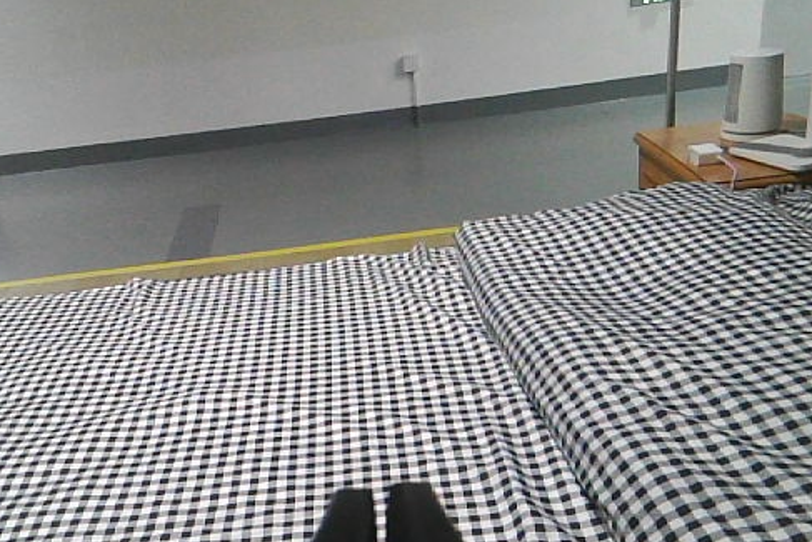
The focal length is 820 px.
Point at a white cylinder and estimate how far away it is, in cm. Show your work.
Pixel: (757, 72)
Endpoints: (752, 52), (752, 135)
Apparent span = 135 - 52 = 83 px
Actual span ≈ 18.0 cm
Distance = focal length · actual span / apparent span = 820 · 18.0 / 83 = 177.8 cm
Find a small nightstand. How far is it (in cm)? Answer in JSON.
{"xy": [664, 145], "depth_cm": 194.4}
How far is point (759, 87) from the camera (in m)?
1.847
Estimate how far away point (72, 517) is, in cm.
87.8
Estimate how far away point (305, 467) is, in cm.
91.7
